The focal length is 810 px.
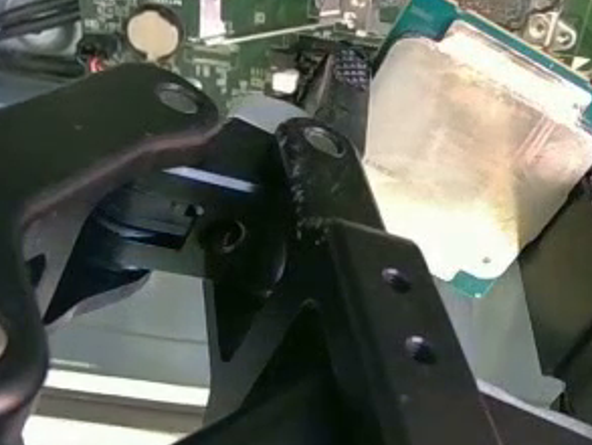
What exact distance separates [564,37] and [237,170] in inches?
9.11

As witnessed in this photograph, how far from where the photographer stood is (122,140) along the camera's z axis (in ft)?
0.31

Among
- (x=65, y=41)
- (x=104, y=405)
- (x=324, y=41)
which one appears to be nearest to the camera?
(x=104, y=405)

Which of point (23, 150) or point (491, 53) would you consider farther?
point (491, 53)

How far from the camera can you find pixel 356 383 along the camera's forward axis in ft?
0.25

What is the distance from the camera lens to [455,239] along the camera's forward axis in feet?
0.49

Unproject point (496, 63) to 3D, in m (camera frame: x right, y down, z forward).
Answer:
(0.033, -0.027, 0.130)

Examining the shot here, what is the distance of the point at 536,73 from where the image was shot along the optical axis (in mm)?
132

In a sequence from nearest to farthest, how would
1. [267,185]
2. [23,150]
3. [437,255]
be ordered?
[23,150] → [267,185] → [437,255]

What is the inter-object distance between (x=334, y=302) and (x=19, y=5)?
30.4 cm

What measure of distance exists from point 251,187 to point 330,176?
11mm

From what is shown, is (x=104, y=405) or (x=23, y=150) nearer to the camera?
(x=23, y=150)

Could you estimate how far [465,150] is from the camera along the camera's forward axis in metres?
0.14

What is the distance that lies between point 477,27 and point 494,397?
0.236ft

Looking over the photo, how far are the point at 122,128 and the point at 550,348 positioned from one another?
0.08 m

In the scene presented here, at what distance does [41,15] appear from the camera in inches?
13.44

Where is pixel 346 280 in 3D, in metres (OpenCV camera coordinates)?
(0.005, 0.006, 0.084)

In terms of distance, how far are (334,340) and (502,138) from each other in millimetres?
66

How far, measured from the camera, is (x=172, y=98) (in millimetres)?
104

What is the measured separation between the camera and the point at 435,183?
0.14 metres

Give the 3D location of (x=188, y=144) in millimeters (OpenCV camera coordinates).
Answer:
(-13, -10, 101)

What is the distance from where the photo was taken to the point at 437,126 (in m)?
0.14
